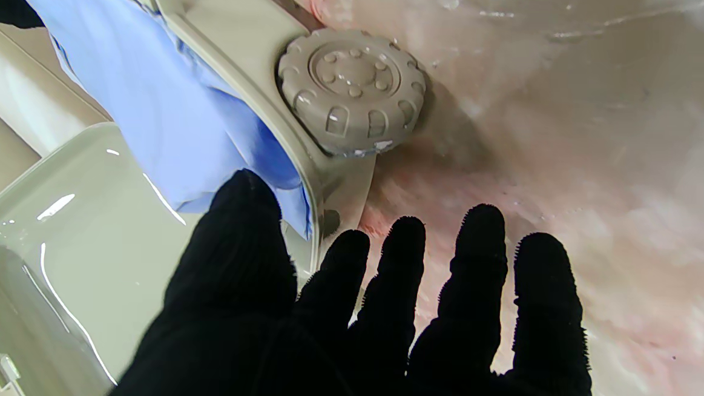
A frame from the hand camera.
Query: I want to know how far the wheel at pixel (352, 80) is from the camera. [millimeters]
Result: 121
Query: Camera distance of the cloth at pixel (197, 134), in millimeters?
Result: 140
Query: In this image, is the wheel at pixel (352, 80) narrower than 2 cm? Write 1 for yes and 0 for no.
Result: 0
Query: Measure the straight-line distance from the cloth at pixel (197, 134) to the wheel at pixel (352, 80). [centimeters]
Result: 7.0
